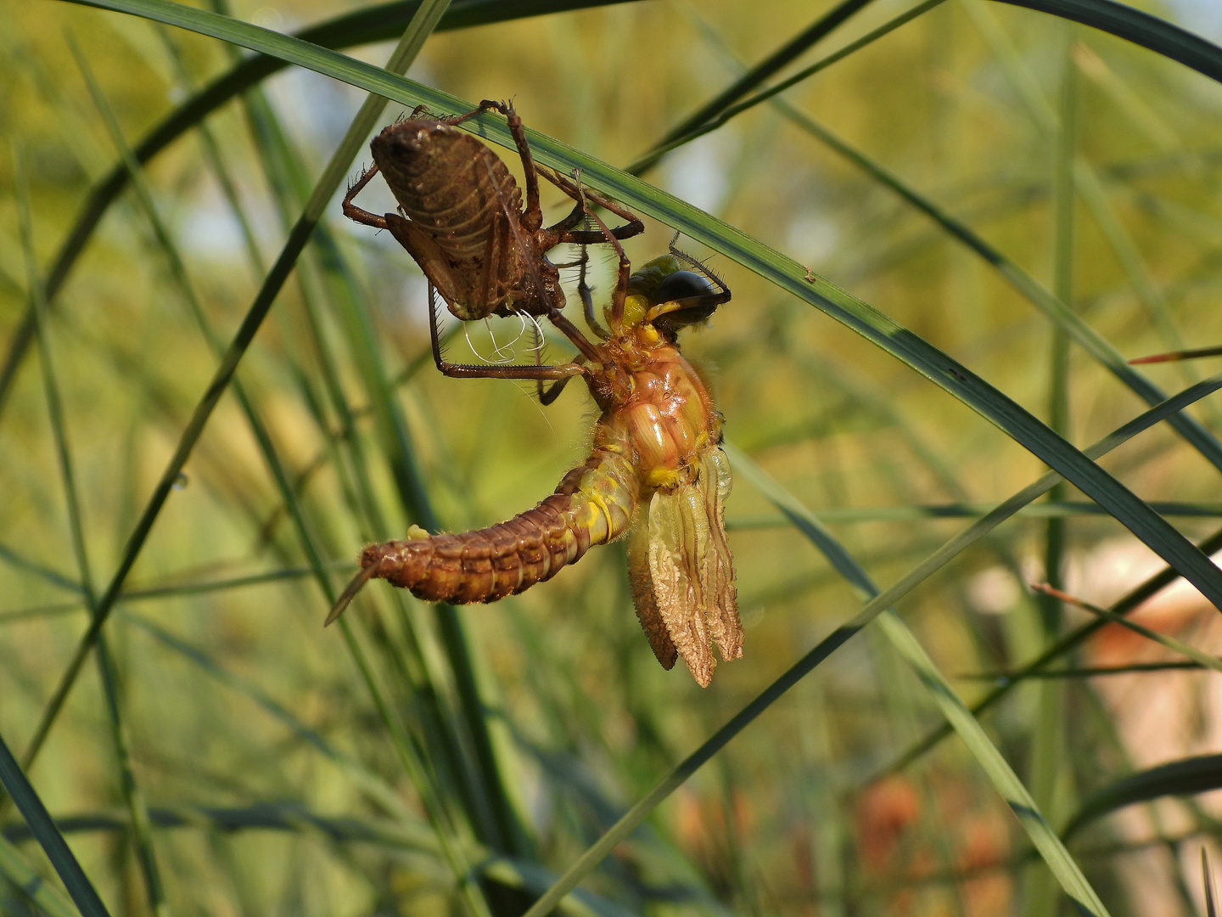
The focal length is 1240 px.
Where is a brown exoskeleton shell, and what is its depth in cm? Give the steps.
Location: (475, 216)
Opposite edges: (372, 141), (563, 295)
Size in pixels = √((563 − 372)² + (295 − 141)²) = 245 px
Actual size ≈ 1.5 cm
Distance = focal length × actual size ÷ size in pixels = 1240 × 1.5 ÷ 245 = 7.6 cm
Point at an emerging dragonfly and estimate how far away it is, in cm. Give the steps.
Location: (616, 478)
Opposite edges: (517, 592), (711, 277)
Size in pixels = √((711 − 517)² + (592 − 277)²) = 370 px
Actual size ≈ 2.4 cm
Distance = focal length × actual size ÷ size in pixels = 1240 × 2.4 ÷ 370 = 8.0 cm
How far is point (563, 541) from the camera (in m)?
0.074
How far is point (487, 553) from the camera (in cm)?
6.8
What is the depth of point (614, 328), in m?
0.085
